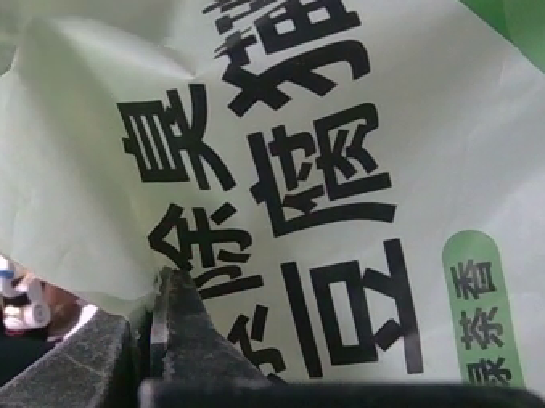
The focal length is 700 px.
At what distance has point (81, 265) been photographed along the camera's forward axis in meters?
0.129

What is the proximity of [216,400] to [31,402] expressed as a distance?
4.8 cm

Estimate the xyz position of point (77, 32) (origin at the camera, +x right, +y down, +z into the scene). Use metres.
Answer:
(-0.042, -0.037, 0.145)

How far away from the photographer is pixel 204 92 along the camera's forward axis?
144 millimetres

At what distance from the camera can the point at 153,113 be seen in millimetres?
144

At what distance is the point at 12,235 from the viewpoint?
13.0 centimetres

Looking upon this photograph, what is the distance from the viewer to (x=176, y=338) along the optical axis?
9.8 centimetres

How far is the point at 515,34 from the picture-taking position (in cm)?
14.6

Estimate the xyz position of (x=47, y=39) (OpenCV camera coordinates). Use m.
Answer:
(-0.048, -0.035, 0.143)

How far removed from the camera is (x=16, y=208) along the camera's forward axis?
0.132 m

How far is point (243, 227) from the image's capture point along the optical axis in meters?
0.146

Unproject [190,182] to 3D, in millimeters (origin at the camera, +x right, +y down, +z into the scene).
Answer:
(-17, -5, 145)

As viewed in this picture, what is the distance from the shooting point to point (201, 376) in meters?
0.085
